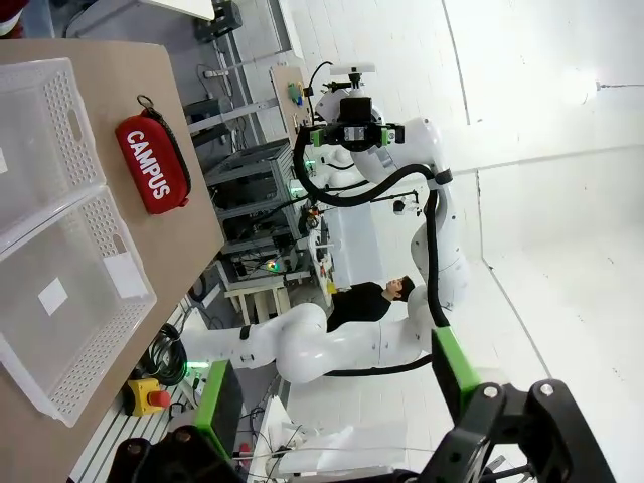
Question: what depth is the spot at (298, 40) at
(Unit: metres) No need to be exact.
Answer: 3.4

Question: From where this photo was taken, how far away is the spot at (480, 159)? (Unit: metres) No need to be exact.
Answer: 3.7

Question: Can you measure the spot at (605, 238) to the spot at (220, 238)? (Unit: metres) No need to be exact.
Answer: 4.6

